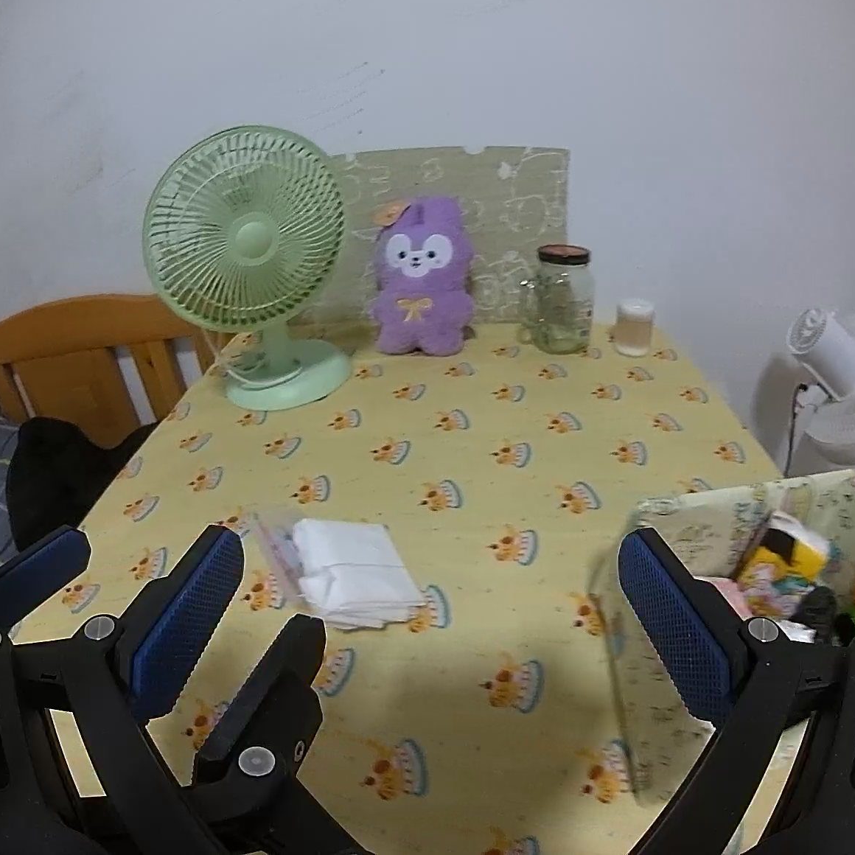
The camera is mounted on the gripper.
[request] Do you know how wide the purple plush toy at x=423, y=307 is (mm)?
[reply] Close to 121 mm.
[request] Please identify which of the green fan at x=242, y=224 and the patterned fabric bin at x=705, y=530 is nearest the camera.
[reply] The patterned fabric bin.
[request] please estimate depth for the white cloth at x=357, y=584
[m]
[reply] It's about 0.261 m away.
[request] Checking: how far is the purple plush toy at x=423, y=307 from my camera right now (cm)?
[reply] I'd estimate 59.1 cm.
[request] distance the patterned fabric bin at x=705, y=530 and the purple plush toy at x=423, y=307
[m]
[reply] 0.451 m or so.
